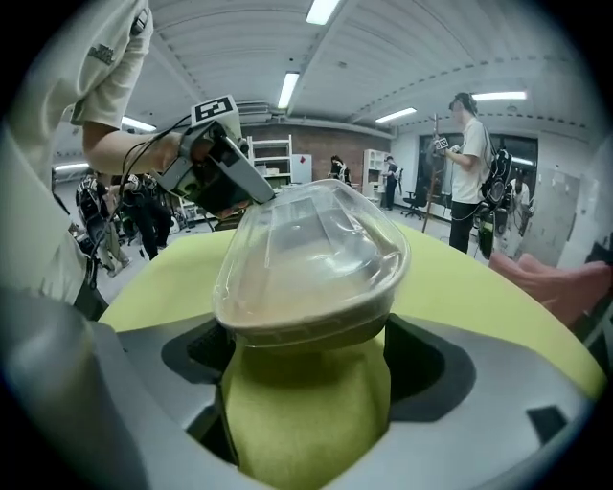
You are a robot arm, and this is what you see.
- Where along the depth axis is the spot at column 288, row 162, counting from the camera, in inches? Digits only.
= 143.7
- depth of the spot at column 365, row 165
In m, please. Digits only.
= 4.403
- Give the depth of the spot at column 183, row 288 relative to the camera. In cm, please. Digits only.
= 15.4
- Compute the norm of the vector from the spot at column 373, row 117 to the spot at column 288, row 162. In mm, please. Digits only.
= 2983
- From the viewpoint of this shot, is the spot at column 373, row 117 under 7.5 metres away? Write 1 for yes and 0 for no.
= 1
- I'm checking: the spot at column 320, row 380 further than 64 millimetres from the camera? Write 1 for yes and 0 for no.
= 1
